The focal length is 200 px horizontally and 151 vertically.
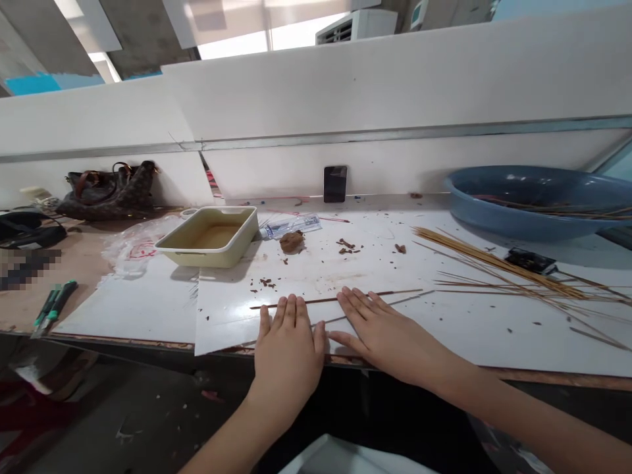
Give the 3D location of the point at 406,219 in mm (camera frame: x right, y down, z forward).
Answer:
(275, -73, 693)

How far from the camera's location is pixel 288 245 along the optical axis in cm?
50.5

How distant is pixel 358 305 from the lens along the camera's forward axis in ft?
1.248

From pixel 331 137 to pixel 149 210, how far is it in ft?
2.425

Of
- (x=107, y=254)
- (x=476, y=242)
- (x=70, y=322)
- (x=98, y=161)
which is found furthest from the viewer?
(x=98, y=161)

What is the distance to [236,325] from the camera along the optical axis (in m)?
0.350

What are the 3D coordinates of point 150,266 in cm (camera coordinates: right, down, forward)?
(-44.6, 10.5, 48.8)

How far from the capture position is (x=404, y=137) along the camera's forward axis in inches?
24.66

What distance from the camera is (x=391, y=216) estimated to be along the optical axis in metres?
0.702

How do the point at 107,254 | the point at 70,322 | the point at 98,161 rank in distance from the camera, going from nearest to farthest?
the point at 70,322 → the point at 107,254 → the point at 98,161

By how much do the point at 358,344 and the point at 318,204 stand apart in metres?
0.610

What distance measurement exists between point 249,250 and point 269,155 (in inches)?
16.70

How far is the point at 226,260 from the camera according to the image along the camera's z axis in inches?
16.98

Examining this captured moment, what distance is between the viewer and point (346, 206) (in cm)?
77.1

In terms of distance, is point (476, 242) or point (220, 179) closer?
point (476, 242)

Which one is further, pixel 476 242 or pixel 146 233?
pixel 476 242

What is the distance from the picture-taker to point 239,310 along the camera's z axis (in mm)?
373

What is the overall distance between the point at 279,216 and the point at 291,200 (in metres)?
0.168

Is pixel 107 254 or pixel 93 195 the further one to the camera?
pixel 93 195

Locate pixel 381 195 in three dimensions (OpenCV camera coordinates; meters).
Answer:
(0.247, -0.215, 0.848)

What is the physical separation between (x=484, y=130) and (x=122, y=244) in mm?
1057

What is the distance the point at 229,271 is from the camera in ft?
1.513

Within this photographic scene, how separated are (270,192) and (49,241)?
0.841 m
